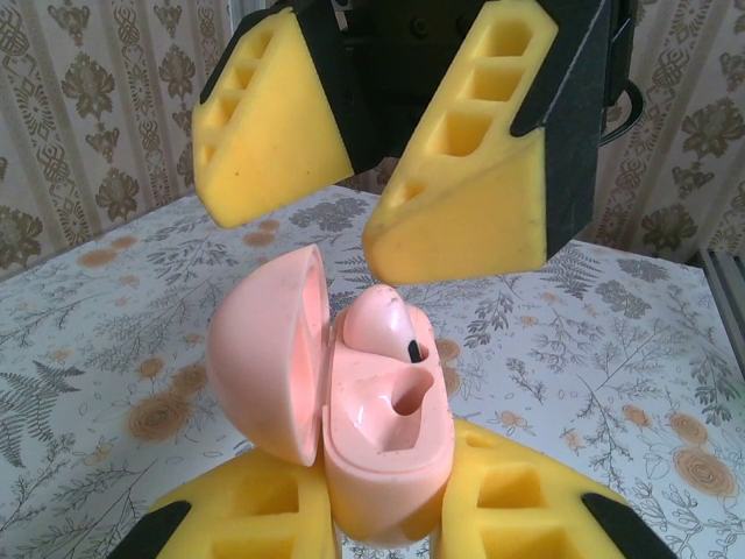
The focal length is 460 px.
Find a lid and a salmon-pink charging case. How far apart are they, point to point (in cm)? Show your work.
Lid: at (268, 342), depth ≈ 6.1 cm
Salmon-pink charging case: at (291, 384), depth ≈ 5.9 cm
Gap in the image plane ≈ 0.6 cm
Depth gap = 6.1 − 5.9 = 0.2 cm
Total distance = √(gap in the image plane² + depth gap²) = √(0.6² + 0.2²) = 0.6 cm
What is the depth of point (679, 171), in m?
0.589
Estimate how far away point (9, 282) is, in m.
0.465
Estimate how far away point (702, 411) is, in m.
0.373
